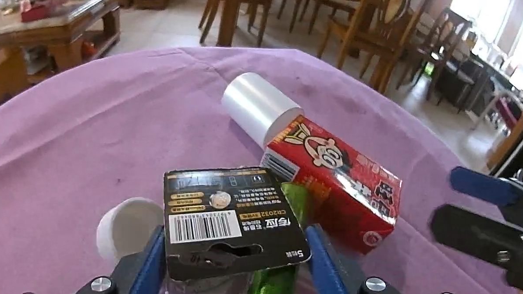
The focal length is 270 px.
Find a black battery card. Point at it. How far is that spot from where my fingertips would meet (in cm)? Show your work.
Where the fingertips would meet: at (233, 236), depth ≈ 13.1 cm
Black battery card: at (233, 220), depth ≈ 11.6 cm
Forward = object depth - fingertip depth = 11.6 - 13.1 = -1.5 cm
Right of the fingertips ≈ 0.0 cm
Down from the fingertips ≈ -1.1 cm
Distance = √(forward² + right² + down²) = √((-1.5)² + 0.0² + (-1.1)²) = 1.9 cm
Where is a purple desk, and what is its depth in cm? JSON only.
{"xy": [58, 136], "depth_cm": 18.3}
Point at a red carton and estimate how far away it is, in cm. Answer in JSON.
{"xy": [339, 189], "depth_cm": 14.2}
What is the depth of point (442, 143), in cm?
25.9
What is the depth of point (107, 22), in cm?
165.1
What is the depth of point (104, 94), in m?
0.22
